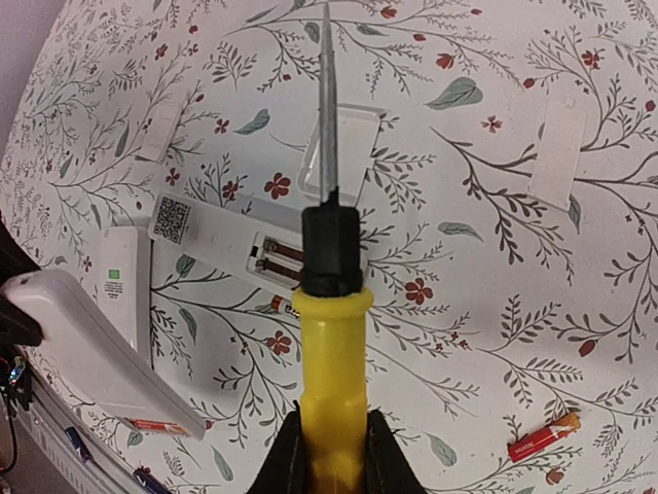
The distance separating the screwdriver at (331, 340) and the table at (618, 309) is roughly 0.171 metres.
Of the screwdriver at (331, 340) and the surface at (564, 126), nearest the camera position is the screwdriver at (331, 340).
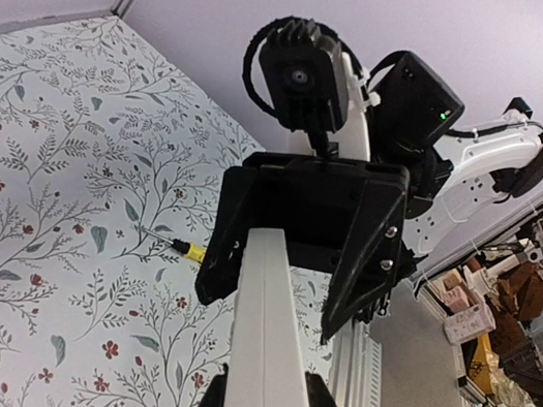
The distance separating the surface at (187, 285) and the surface at (58, 188) is roughly 0.184 metres.
Of the remote at (268, 329) and the surface at (187, 285), nearest the camera position is the remote at (268, 329).
